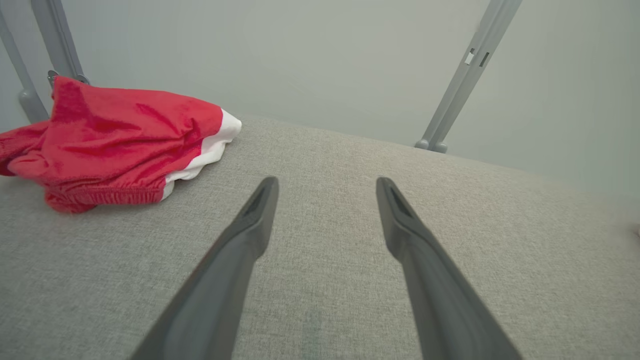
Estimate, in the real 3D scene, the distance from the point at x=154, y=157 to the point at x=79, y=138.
around 5.9 centimeters
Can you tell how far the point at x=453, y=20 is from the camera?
around 54.4 centimeters
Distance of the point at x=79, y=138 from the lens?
around 19.2 centimeters
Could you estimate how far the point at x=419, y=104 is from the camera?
around 66.5 centimeters
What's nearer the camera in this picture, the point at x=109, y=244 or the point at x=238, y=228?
the point at x=238, y=228
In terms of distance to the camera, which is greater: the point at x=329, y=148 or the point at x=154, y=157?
the point at x=329, y=148
